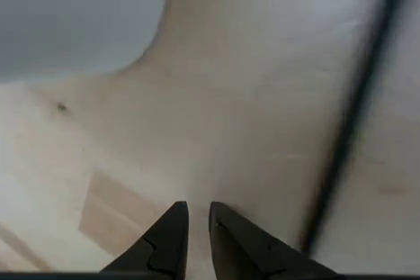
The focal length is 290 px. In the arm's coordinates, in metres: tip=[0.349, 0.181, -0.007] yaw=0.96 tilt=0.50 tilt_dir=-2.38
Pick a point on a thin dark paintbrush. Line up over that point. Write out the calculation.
Thin dark paintbrush: pixel (352, 126)
Where the gripper would land: (206, 207)
Offset right in the picture ≈ 0.044 m
Offset up in the picture ≈ 0.035 m
Picture right, in the arm's axes = (cos(yaw), sin(yaw)) = (cos(0.96), sin(0.96)) = (0.574, 0.819)
Picture up, in the arm's axes = (-sin(yaw), cos(yaw)) = (-0.819, 0.574)
Move = offset right × picture right + offset up × picture up = 0.044 × (0.574, 0.819) + 0.035 × (-0.819, 0.574) = (-0.003, 0.056) m
Goal = tip + move = (0.349, 0.181) + (-0.003, 0.056) = (0.346, 0.237) m
Length of the move = √((-0.003)² + 0.056²) = 0.056 m
Lined up before moving (within 0.02 m)? 0.056 ≥ 0.02, so no
